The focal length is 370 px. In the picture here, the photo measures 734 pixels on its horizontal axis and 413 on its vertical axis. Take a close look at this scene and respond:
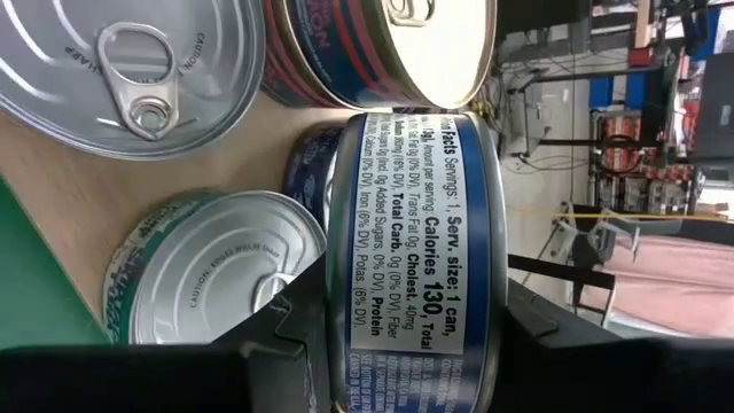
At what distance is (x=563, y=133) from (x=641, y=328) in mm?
2550

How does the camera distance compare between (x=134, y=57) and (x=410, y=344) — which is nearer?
(x=410, y=344)

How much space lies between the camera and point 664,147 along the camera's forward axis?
230.6 centimetres

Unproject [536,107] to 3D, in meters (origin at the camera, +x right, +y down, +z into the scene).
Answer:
(1.343, -0.776, 2.944)

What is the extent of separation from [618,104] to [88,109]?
444.7 centimetres

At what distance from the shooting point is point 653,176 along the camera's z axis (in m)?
4.28

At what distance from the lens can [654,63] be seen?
7.903ft

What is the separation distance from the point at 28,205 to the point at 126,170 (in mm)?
30

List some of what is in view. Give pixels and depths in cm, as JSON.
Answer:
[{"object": "blue-sided can", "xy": [413, 231], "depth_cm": 7.7}, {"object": "printed side wall", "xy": [419, 172], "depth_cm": 8.3}]

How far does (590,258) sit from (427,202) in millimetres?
5209

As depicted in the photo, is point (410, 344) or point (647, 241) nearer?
point (410, 344)

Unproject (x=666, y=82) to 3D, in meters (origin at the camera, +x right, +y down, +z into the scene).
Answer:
(1.865, -0.765, 2.294)

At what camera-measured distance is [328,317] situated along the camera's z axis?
7.4 cm

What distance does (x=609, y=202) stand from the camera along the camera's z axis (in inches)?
177.36

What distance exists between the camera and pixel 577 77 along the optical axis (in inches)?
107.22

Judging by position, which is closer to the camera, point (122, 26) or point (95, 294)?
point (122, 26)

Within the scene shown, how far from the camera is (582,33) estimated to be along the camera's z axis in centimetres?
210.9

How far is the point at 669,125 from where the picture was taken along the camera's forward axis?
226.2cm
